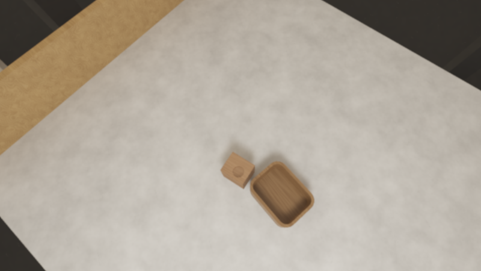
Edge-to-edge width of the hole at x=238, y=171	3 centimetres
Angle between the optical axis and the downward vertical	21 deg
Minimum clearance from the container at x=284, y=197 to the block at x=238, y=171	1 centimetre
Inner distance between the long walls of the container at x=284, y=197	9 centimetres
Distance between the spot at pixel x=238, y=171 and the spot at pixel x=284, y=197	13 centimetres
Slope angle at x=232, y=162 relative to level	0 deg
